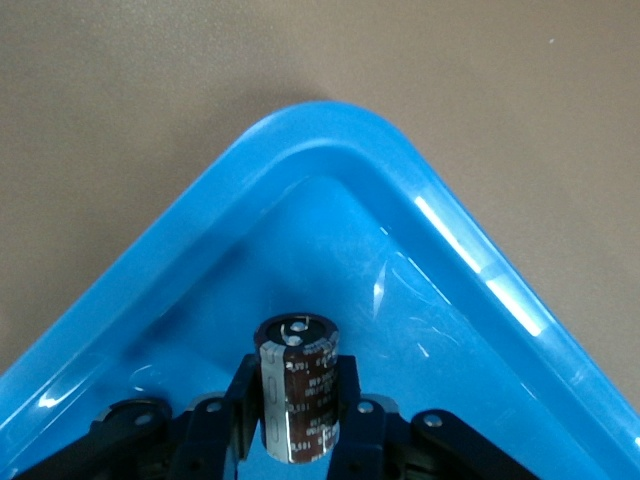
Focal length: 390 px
(1) Estimate the camera's range to point (513, 261).
Solution: About 16.2 cm
(2) Estimate the camera's range to the electrolytic capacitor at pixel (297, 388).
Solution: About 12.5 cm
(3) Estimate the camera's range to point (297, 275).
Solution: About 15.6 cm
